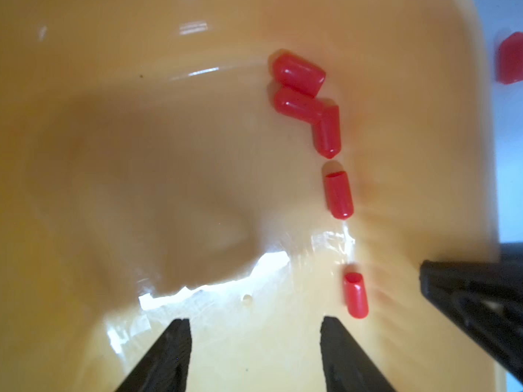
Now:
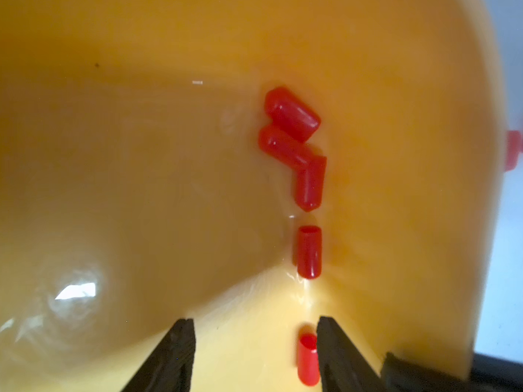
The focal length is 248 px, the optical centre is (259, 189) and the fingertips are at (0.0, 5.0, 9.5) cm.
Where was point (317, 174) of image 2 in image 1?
[332, 122]
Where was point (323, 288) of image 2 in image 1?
[360, 226]
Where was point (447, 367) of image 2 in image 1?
[478, 257]
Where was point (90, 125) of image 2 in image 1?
[146, 125]
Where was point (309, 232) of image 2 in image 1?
[335, 176]
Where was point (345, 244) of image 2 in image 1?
[371, 180]
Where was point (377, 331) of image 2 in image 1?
[412, 249]
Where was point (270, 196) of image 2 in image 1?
[294, 154]
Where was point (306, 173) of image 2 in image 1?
[322, 124]
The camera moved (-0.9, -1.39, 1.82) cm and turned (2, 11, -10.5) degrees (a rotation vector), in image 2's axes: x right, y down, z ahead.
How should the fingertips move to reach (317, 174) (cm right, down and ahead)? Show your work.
In image 1: (332, 122)
Lens distortion: small, but non-square pixels can throw off triangulation
Depth ~ 10.9 cm
Right of the camera = (x - centre x) * depth / focal length = (317 - 259) * 10.9 / 248 = 2.5 cm
Down from the camera = (y - centre y) * depth / focal length = (174 - 189) * 10.9 / 248 = -0.7 cm
Offset = (right, down, depth) - fingertips = (2.5, -0.7, 10.9) - (0.0, 5.0, 9.5) = (2.5, -5.7, 1.4) cm
If I closed now, would that point be between the fingertips? no
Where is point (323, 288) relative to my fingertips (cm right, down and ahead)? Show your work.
In image 1: (360, 226)
Lens distortion: small, but non-square pixels can throw off triangulation
Depth ~ 12.5 cm
Right of the camera ~ 3.2 cm
Down from the camera ~ 4.7 cm
Offset = (right, down, depth) - fingertips = (3.2, 4.7, 12.5) - (0.0, 5.0, 9.5) = (3.2, -0.3, 3.0) cm
If I closed now, would that point be between the fingertips? no
